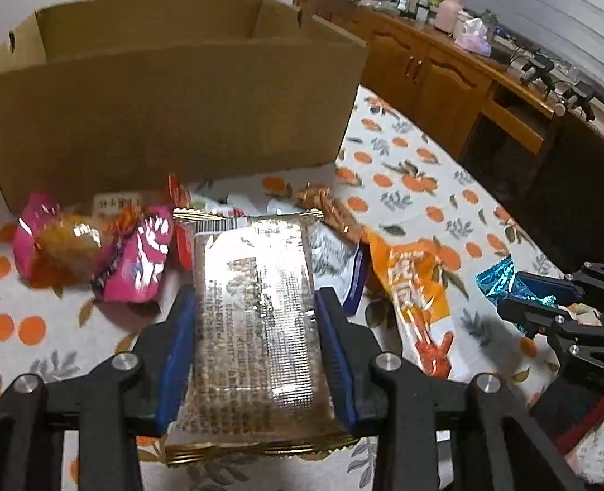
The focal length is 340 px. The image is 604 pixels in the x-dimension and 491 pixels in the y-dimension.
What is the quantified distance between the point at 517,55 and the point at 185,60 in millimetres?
1685

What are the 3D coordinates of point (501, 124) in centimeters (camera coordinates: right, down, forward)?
(78.2, -43.3, 110.1)

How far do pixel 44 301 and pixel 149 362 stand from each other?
159mm

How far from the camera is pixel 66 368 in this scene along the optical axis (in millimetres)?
152

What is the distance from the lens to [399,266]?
0.773ft

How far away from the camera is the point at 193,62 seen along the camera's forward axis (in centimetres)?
18.8

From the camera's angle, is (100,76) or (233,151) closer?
(100,76)

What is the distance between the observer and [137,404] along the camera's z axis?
0.064 meters

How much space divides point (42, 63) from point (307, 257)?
18.7cm

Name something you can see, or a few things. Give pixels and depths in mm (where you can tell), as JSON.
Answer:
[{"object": "pink packet", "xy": [134, 264], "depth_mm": 180}, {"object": "clear-wrapped brown snack bar", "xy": [254, 328]}, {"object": "cardboard box", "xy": [162, 99], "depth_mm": 199}]

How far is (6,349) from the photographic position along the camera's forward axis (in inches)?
5.63

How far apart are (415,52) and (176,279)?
154.7 centimetres

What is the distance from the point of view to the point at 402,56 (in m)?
1.387

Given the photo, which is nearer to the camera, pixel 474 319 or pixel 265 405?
pixel 265 405

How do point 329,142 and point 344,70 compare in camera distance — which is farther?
point 329,142

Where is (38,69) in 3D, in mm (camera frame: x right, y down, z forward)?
(-153, -101, 137)

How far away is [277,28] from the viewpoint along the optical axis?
0.348m

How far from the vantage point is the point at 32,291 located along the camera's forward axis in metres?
0.173
